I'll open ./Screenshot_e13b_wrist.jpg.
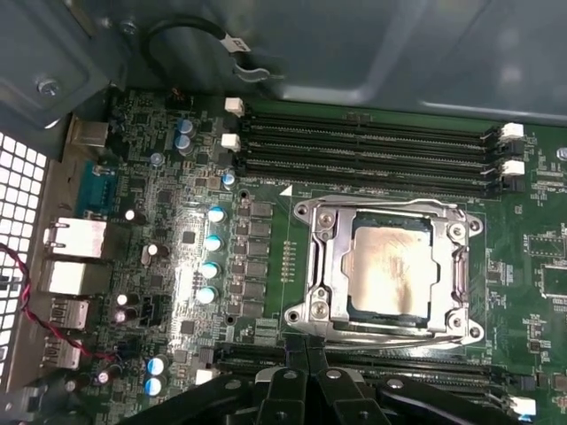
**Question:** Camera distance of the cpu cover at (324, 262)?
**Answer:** around 18.0 centimeters

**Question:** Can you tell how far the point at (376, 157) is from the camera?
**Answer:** around 19.2 centimeters

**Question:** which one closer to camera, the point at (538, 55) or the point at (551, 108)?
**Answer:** the point at (538, 55)

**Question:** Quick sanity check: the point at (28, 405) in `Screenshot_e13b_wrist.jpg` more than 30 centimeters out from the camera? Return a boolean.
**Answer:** false

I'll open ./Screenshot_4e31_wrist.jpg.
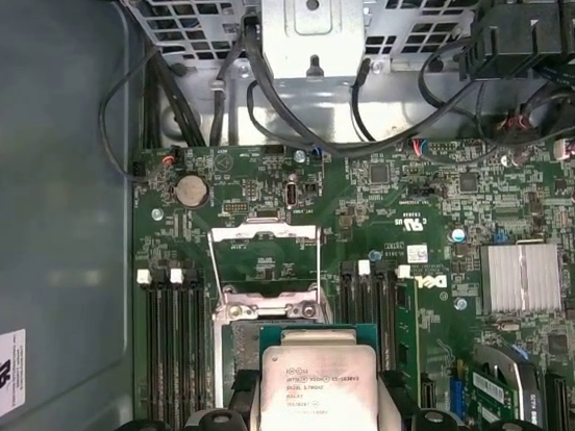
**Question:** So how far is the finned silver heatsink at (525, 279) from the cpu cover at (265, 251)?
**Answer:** around 16.4 centimeters

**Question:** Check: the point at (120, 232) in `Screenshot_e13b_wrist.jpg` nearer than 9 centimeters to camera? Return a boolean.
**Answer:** false

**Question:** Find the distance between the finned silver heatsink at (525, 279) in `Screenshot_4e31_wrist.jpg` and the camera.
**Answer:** around 25.1 centimeters

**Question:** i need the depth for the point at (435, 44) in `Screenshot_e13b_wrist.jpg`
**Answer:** around 14.7 centimeters

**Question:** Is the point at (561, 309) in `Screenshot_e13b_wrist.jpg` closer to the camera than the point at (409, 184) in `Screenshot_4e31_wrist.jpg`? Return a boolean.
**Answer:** true

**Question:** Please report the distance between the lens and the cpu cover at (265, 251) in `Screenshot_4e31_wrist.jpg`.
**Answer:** around 26.8 centimeters

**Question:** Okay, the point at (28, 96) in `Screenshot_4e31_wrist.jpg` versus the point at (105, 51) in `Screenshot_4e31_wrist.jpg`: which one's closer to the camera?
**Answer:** the point at (28, 96) in `Screenshot_4e31_wrist.jpg`

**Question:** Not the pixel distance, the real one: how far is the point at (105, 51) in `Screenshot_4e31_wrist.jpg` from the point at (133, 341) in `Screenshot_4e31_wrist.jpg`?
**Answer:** around 18.0 centimeters

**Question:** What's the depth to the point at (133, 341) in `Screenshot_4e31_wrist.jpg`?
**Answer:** around 26.5 centimeters

